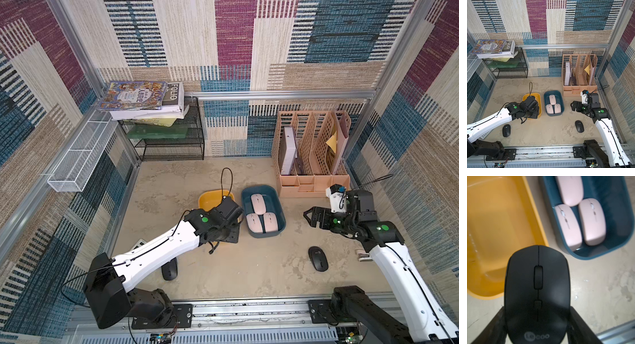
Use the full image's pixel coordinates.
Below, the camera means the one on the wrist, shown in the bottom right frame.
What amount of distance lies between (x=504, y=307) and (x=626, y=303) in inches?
13.67

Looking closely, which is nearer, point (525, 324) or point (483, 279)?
point (525, 324)

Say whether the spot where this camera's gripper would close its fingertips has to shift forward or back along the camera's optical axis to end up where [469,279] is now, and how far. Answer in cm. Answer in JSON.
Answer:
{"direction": "forward", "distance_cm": 5.6}

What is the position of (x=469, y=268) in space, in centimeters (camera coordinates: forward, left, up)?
(16.0, 15.5, -1.6)

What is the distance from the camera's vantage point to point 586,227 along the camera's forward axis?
231 millimetres

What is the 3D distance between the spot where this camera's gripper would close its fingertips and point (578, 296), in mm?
190

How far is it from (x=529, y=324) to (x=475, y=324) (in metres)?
0.220

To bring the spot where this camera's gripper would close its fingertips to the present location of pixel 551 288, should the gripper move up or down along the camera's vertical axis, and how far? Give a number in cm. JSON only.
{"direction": "up", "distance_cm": 2.7}

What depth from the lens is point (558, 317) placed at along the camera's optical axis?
3.03 inches

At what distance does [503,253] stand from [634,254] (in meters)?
0.359

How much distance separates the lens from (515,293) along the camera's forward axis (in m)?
0.071

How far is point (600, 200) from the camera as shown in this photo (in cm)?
26.0

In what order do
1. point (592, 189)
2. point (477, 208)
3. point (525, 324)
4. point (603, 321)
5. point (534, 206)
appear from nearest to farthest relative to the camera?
1. point (525, 324)
2. point (534, 206)
3. point (477, 208)
4. point (592, 189)
5. point (603, 321)

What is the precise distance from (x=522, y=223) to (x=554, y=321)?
0.649 feet

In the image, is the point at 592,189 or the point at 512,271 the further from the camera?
the point at 592,189

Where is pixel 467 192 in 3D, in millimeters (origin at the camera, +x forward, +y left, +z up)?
(176, 179, 136)

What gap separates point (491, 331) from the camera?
61 millimetres

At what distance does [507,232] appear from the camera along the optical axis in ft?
0.671

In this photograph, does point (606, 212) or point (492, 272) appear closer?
point (492, 272)

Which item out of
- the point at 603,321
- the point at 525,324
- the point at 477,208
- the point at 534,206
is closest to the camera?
the point at 525,324

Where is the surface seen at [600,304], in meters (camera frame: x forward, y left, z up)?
(0.279, -0.132, -0.112)

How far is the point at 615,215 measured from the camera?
0.791ft

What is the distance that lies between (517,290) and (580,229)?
222 mm

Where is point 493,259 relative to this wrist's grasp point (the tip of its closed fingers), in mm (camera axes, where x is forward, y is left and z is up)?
(103, 118, 49)

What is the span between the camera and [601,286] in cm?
27.8

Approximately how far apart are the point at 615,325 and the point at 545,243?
0.304 meters

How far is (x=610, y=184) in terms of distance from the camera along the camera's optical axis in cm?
23.2
